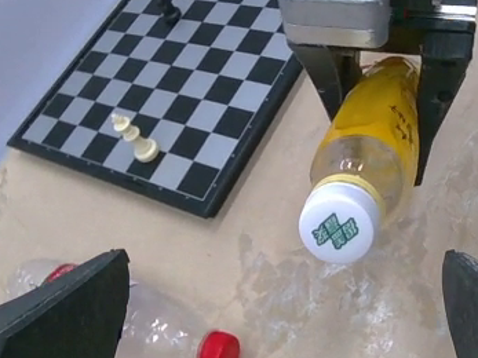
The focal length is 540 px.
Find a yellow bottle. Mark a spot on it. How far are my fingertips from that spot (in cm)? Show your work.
Where the fingertips would meet: at (283, 265), depth ~ 14.8 cm
Yellow bottle: at (364, 171), depth ~ 22.1 cm
Ahead = object depth - fingertip depth = 22.1 - 14.8 = 7.3 cm
Right of the fingertips ~ 2.9 cm
Down from the fingertips ~ -2.6 cm
Total distance = sqrt(ahead**2 + right**2 + down**2) = sqrt(7.3**2 + 2.9**2 + (-2.6)**2) = 8.3 cm
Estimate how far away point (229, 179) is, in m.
0.52
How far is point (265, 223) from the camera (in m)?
0.50
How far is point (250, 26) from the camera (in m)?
0.62
